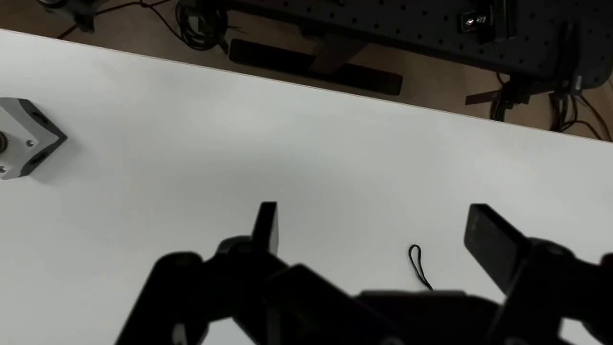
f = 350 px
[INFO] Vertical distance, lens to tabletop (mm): 529
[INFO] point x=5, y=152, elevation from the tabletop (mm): 62
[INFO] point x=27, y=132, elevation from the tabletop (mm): 62
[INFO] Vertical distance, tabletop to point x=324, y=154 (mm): 0
